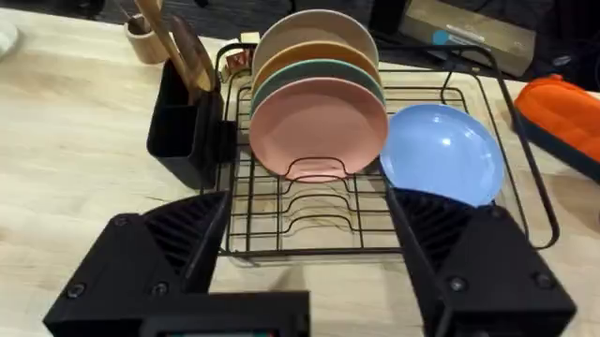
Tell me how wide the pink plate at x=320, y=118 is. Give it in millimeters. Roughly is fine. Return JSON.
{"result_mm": 172}

